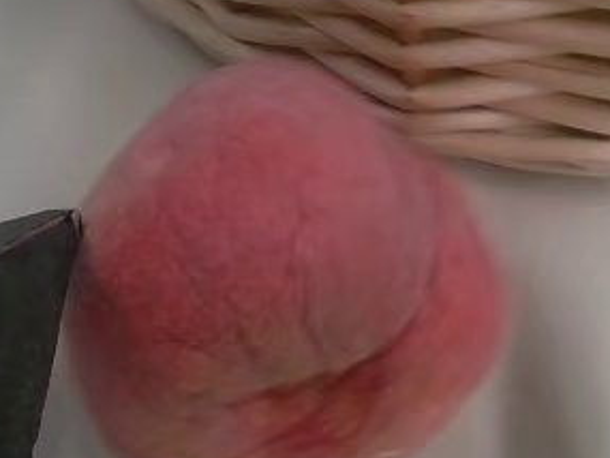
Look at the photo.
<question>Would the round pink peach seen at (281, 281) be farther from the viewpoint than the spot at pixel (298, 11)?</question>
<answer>No</answer>
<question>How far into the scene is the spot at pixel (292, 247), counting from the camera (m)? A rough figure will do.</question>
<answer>0.09 meters</answer>
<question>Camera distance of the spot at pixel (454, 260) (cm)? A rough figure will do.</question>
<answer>11 centimeters</answer>
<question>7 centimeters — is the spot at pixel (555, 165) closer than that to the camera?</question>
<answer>No</answer>
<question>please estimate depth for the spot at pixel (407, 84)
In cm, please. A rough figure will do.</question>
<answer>14 centimeters</answer>
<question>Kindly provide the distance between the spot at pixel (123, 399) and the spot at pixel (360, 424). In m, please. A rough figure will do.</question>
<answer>0.03 meters</answer>
